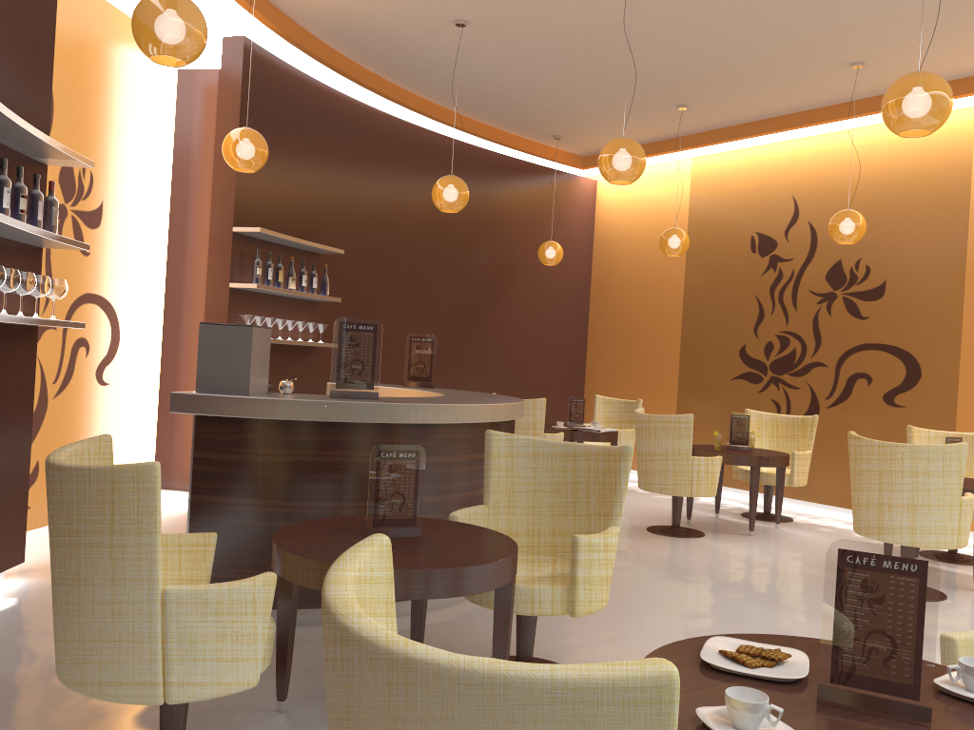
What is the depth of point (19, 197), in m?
3.98
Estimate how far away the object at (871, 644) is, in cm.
169.2
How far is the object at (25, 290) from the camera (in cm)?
410.8
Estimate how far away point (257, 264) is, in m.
6.79
